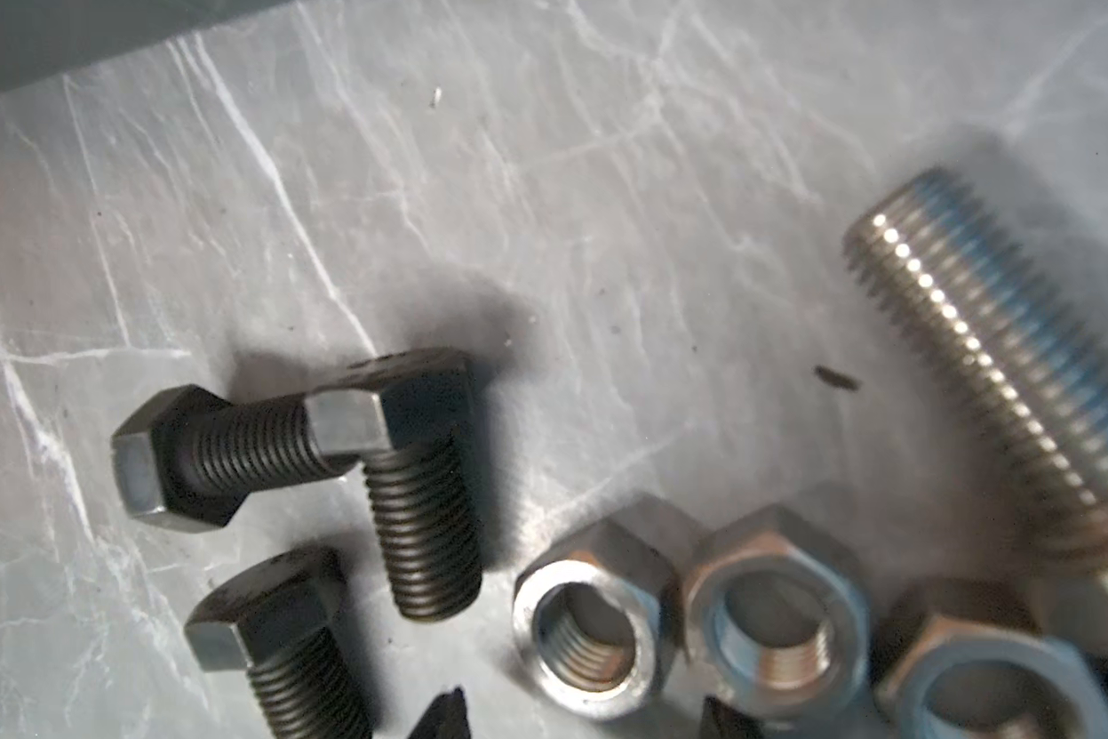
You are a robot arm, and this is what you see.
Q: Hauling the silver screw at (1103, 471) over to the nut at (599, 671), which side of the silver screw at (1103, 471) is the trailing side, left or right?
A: right
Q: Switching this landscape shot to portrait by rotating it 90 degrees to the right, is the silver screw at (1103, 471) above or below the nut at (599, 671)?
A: below
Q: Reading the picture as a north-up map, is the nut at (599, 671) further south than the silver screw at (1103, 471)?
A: yes
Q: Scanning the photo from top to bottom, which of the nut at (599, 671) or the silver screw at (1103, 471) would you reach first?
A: the silver screw
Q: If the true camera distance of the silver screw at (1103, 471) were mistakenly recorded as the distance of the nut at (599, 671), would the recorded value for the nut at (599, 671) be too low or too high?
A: too low
